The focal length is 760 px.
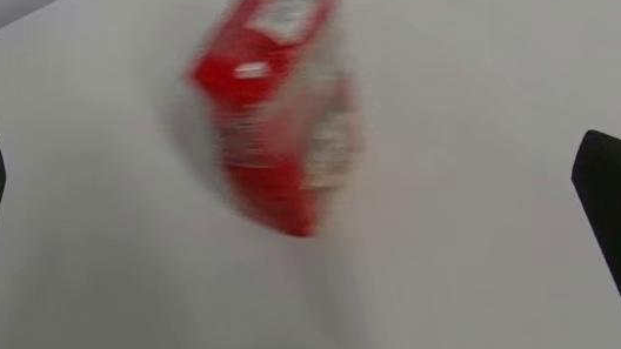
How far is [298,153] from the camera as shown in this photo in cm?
24.4

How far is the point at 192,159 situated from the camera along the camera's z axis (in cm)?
31.2

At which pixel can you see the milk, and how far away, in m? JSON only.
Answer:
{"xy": [281, 100], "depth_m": 0.220}

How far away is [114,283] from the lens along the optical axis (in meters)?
0.285

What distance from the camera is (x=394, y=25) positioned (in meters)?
0.338

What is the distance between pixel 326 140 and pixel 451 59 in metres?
0.088

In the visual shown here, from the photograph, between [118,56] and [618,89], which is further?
[118,56]

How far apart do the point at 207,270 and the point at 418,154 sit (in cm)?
9.3

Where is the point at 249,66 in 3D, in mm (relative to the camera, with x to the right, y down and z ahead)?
(-18, -30, 214)

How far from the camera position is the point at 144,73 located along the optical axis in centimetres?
34.2

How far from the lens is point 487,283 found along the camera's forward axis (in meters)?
0.266

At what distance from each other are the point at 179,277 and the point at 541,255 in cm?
13.0

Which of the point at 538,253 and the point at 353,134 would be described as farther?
the point at 353,134

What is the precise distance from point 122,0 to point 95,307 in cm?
16.5

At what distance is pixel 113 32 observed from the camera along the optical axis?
0.360m

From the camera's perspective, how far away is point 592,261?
26.6cm

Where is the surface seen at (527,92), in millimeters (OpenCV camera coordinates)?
(84, -32, 308)

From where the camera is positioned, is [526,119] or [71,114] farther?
[71,114]
